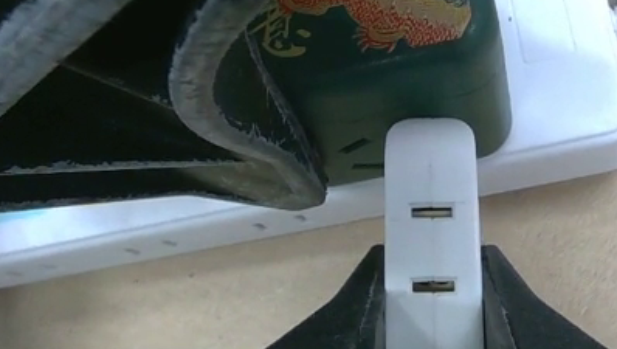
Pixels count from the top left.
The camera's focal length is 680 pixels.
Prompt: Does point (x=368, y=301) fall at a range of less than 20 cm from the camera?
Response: Yes.

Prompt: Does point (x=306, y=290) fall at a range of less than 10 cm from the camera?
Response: No.

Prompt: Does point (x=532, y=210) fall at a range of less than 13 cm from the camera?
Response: No.

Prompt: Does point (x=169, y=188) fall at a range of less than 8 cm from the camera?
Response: No.

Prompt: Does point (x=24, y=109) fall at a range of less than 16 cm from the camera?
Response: Yes.

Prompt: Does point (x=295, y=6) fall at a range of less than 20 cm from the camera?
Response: Yes.

